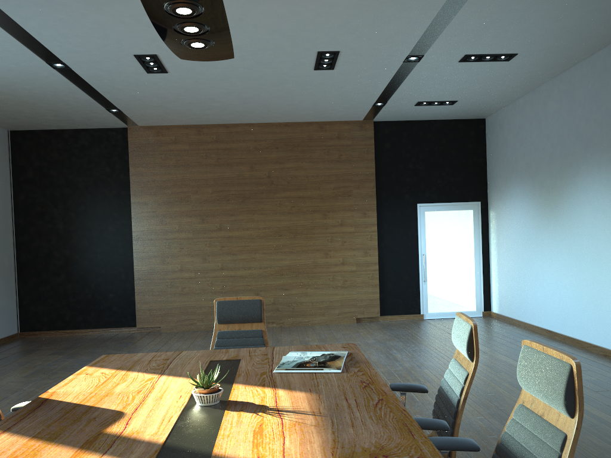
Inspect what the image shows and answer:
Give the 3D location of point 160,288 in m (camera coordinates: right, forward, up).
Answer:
(-2.62, 9.52, -0.63)

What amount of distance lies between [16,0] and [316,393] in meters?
4.32

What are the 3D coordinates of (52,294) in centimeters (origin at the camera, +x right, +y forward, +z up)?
(-456, 952, -75)

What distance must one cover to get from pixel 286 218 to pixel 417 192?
2483 millimetres

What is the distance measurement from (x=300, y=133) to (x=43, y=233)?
4.95 metres

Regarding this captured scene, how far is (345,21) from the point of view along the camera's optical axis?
525cm

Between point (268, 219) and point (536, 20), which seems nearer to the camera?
point (536, 20)

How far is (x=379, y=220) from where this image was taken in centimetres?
981

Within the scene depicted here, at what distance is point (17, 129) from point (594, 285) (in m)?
9.54

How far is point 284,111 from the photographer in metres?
8.81

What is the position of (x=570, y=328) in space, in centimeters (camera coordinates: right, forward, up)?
(364, 727, -103)

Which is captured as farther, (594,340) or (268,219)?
(268,219)

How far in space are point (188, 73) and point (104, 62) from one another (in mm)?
995

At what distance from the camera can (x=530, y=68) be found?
697cm

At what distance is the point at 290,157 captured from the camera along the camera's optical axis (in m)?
9.60

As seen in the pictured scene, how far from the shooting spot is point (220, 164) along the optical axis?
31.3 ft

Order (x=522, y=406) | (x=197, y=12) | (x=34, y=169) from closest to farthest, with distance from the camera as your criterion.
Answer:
(x=522, y=406)
(x=197, y=12)
(x=34, y=169)

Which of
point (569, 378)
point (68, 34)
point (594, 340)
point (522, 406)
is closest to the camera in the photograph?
point (569, 378)

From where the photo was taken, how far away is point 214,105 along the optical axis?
8.23m

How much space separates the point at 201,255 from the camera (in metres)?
9.54

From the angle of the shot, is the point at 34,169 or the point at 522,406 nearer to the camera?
the point at 522,406

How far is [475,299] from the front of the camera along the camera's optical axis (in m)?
9.94

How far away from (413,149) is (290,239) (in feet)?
9.33
